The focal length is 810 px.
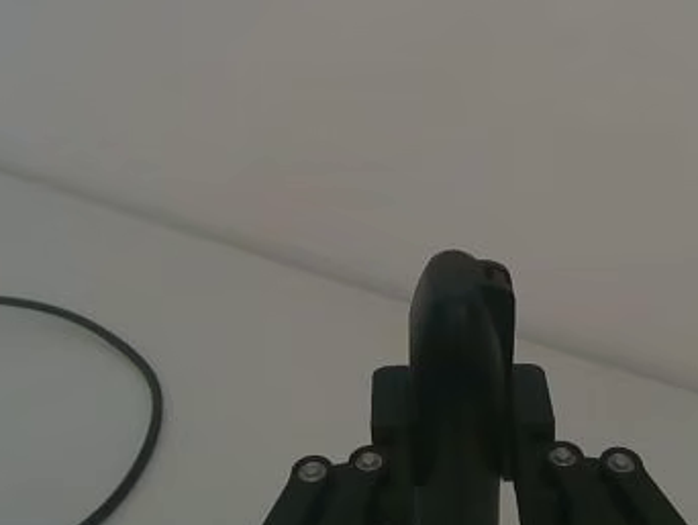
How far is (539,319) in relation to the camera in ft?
1.561

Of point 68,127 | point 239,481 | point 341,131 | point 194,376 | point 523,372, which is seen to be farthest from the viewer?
point 68,127

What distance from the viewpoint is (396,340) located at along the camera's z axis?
463mm

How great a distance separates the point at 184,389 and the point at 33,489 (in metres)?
0.085

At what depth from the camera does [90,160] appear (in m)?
0.606

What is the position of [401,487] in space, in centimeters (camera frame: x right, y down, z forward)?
(1.0, 4.2, 15.2)

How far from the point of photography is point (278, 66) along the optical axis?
0.486 meters

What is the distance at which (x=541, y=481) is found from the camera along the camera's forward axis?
0.148 meters

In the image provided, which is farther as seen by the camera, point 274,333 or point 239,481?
point 274,333

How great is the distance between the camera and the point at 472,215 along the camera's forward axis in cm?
46.8

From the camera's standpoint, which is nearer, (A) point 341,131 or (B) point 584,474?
(B) point 584,474

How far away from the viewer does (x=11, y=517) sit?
352 mm

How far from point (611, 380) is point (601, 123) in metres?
0.138

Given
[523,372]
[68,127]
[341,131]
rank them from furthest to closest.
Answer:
1. [68,127]
2. [341,131]
3. [523,372]

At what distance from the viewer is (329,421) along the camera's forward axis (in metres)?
0.400

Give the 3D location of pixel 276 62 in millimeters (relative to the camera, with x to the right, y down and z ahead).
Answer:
(-43, -121, 485)

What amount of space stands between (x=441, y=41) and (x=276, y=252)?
195mm

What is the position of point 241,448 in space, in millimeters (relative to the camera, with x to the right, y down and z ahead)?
(-49, 86, 385)

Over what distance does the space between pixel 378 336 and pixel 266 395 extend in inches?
3.17

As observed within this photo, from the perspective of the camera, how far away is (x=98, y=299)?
492 mm

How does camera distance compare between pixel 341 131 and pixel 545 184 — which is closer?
pixel 545 184

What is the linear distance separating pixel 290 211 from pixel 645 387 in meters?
0.249

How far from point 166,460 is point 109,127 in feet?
0.943
